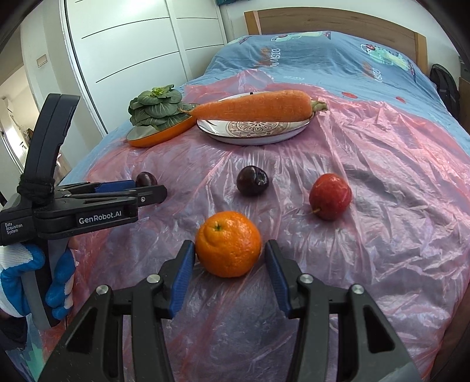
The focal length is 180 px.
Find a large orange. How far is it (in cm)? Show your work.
Position in the image: (227, 243)
Edge pixels: (205, 221), (251, 268)
Size in pixels = √((251 - 205)² + (268 - 221)²) = 66 px
True size ≈ 4.1 cm
Distance = focal length · true size / size in pixels = 180 · 4.1 / 66 = 11.2 cm
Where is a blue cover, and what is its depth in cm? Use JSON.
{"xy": [351, 66], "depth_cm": 50.9}
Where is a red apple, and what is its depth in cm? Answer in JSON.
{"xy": [330, 198], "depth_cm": 11.5}
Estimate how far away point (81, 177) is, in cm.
29.5
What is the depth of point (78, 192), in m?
0.143
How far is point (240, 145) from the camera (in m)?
0.222
